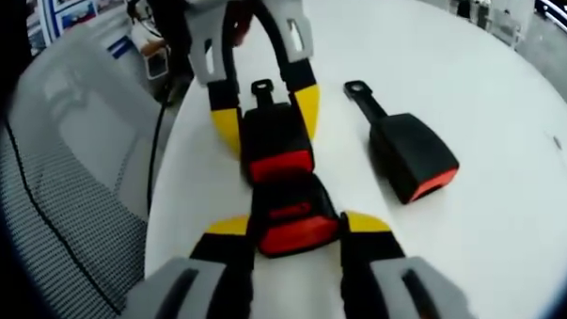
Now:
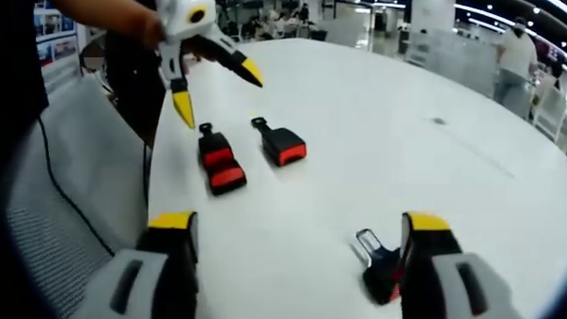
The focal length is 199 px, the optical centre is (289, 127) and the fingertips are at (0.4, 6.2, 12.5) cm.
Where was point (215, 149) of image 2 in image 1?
[277, 151]
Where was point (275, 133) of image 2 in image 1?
[397, 123]
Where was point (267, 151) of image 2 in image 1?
[380, 161]
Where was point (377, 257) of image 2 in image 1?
out of view
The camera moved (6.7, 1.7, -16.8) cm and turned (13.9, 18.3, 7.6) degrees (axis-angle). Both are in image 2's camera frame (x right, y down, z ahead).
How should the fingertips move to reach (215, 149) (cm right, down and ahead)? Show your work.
In image 1: (277, 151)
Lens distortion: small
Corrected for the turn = (277, 151) rotated by (-13.9, -18.3, -7.6) degrees = (214, 213)
Shift in y = 213 − 149 = 64 px
Pixels from centre = 213 − 127 = 86 px
Depth = (focal length × move down − pixels from centre × move ahead) ÷ shift = (199 × 1.7 − 86 × (-16.8)) ÷ 64 = (338.3 − (-1444.8)) ÷ 64 = 1783.1 ÷ 64 = 27.9 cm
Right of the camera ≈ -11.0 cm
Down from the camera ≈ 3.2 cm
From the fingertips = (right, down, depth) − fingertips = (-11.0, 3.2, 27.9) − (0.4, 6.2, 12.5) = (-11.4, -3.0, 15.4) cm
Would the fingertips close on that exact spot? no
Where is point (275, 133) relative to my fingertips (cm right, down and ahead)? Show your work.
In image 1: (397, 123)
Lens distortion: too large to triangulate
Depth ≈ 32.6 cm
Right of the camera = (x − centre x) × depth ÷ focal length = (275 − 289) × 32.6 ÷ 199 = -2.3 cm
Down from the camera = (y − centre y) × depth ÷ focal length = (133 − 127) × 32.6 ÷ 199 = 1.0 cm
From the fingertips = (right, down, depth) − fingertips = (-2.3, 1.0, 32.6) − (0.4, 6.2, 12.5) = (-2.7, -5.2, 20.1) cm
Would the fingertips close on that exact spot? no
